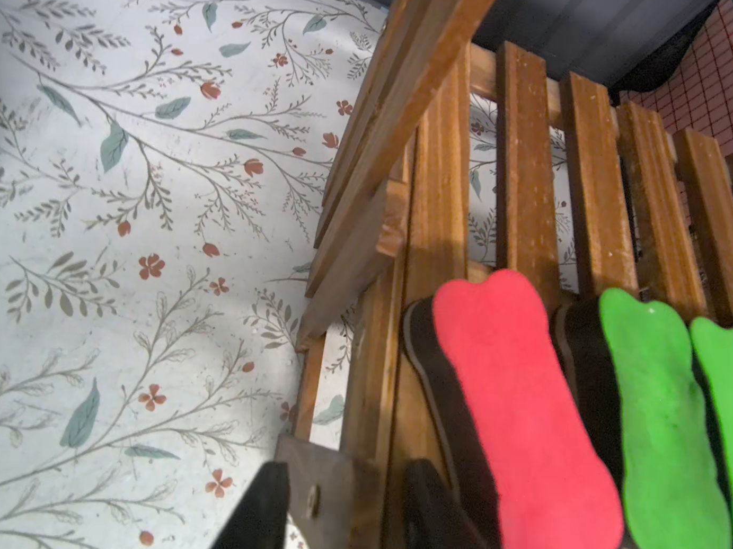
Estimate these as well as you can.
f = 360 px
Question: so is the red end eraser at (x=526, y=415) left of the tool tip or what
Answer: no

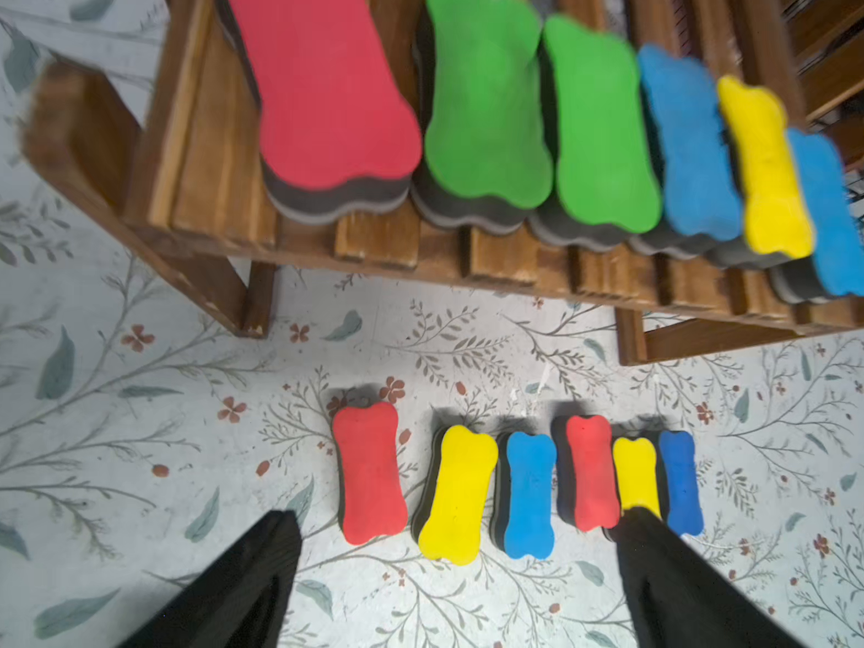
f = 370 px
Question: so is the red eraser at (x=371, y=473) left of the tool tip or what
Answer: yes

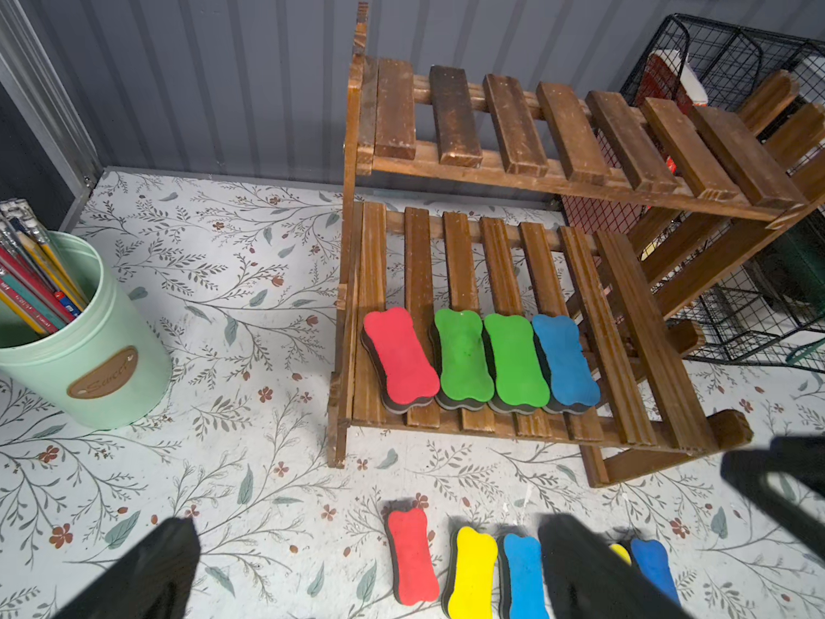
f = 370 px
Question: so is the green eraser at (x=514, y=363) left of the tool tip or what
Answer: no

